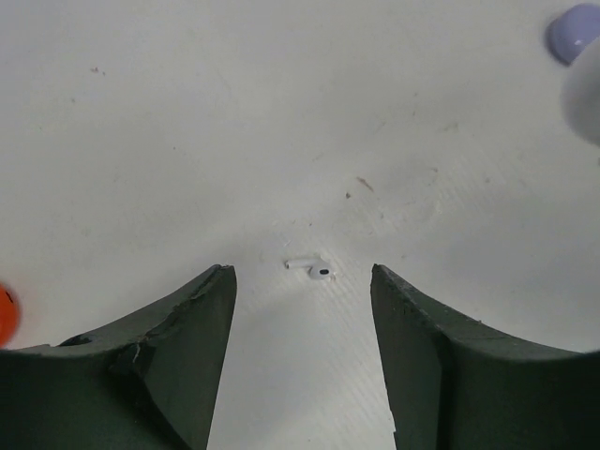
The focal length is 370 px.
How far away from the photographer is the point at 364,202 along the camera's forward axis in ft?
0.897

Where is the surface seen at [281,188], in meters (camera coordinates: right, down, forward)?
(-0.014, -0.029, 0.269)

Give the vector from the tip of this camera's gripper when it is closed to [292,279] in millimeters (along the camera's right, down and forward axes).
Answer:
(-6, 18, 110)

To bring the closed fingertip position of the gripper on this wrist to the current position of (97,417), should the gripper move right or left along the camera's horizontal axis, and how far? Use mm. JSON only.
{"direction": "left", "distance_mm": 33}

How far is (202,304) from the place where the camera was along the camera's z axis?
0.104m

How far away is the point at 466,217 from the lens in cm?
28.0

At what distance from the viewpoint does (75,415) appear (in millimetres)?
54

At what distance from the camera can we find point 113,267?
0.249m

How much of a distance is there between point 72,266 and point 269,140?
0.162 meters

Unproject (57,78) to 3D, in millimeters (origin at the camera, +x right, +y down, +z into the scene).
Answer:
(-177, -110, 265)

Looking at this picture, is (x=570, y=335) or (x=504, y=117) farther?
(x=504, y=117)

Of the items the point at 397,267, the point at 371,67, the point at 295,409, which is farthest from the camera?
the point at 371,67

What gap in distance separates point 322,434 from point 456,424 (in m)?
0.209

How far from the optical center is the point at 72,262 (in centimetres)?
24.7

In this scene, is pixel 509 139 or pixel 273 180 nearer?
pixel 273 180

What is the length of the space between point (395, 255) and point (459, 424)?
0.689 feet

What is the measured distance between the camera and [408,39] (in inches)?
11.73

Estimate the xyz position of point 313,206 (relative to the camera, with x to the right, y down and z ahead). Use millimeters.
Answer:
(10, -16, 269)

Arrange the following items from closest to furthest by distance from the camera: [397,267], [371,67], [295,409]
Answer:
1. [295,409]
2. [397,267]
3. [371,67]

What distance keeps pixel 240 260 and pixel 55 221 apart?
0.423 feet

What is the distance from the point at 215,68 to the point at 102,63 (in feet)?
0.270

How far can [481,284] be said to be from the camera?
27.3 centimetres

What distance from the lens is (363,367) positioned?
0.255m

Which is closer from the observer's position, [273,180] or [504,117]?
[273,180]

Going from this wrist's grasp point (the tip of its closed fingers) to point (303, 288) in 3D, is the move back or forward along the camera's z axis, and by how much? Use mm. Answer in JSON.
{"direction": "forward", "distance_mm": 110}

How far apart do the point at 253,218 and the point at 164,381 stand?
19.0 cm

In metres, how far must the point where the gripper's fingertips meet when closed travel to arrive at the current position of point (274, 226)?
0.118
